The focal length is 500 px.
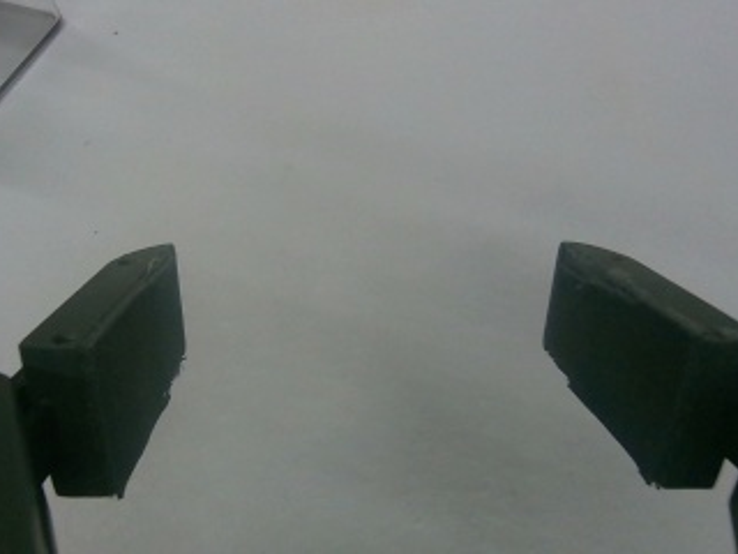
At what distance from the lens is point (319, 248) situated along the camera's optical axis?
155mm

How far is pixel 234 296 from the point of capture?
0.480 feet

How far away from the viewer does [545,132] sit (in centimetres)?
17.9

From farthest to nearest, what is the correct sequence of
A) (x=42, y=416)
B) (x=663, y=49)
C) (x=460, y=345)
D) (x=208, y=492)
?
(x=663, y=49) > (x=460, y=345) > (x=208, y=492) > (x=42, y=416)

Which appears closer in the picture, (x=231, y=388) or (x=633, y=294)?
(x=633, y=294)

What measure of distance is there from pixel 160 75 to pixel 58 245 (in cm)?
7.8

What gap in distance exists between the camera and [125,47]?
19.2 cm

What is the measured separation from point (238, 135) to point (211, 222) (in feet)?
0.121

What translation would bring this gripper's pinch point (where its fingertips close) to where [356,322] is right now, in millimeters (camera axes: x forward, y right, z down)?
(32, -4, 7)

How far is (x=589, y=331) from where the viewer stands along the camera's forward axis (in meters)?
0.085

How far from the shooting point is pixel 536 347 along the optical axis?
0.144 metres

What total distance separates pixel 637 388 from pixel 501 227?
3.53 inches

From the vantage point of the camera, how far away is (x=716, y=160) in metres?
0.176

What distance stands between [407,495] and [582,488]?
0.043 meters

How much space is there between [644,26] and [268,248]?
173 millimetres

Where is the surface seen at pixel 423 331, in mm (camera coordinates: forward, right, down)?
(144, 15, 15)

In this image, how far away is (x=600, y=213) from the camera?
0.165 metres

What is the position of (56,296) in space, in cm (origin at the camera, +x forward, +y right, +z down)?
(14.3, -9.4, 0.6)

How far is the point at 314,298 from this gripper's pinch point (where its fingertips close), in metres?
0.038

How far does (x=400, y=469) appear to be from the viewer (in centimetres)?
12.8

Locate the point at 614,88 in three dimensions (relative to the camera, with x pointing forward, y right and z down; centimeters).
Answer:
(18.9, 8.9, -6.8)

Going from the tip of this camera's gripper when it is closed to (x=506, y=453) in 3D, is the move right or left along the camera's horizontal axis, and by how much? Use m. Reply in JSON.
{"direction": "right", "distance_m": 0.035}

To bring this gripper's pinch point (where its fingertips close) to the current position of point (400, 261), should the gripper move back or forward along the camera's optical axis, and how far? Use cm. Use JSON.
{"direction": "forward", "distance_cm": 4.1}

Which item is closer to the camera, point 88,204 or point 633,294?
point 633,294

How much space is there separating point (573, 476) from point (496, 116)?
11.9 cm

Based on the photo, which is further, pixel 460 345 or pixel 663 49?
pixel 663 49

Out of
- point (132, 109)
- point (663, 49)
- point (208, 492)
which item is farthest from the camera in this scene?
point (663, 49)
